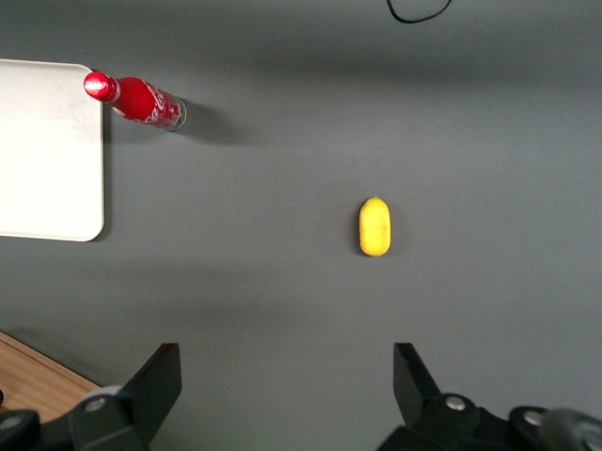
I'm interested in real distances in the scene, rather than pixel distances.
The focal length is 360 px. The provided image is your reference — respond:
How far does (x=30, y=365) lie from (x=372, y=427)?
56.1 centimetres

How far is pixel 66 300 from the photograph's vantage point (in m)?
0.580

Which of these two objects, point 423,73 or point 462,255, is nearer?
point 423,73

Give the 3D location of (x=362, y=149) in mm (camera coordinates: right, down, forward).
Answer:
(86, -115, 546)

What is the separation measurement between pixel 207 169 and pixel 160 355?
0.455m

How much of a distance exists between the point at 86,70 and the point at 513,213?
680 mm

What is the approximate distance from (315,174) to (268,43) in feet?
0.664

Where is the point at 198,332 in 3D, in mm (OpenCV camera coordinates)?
(-172, 172, 585)

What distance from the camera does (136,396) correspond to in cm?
10.7

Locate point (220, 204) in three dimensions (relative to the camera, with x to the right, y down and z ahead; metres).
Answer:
(-0.130, -0.033, 0.558)

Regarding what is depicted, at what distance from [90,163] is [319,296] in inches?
16.05

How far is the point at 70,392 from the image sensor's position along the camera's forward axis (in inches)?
22.34

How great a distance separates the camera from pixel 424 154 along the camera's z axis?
546 millimetres

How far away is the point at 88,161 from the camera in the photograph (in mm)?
549

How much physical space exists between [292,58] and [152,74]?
0.681ft

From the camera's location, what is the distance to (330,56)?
529 millimetres

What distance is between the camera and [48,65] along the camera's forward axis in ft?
1.740

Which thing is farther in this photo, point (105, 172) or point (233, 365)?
point (233, 365)

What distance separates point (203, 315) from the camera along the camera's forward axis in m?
0.581

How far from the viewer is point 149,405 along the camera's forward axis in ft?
0.371
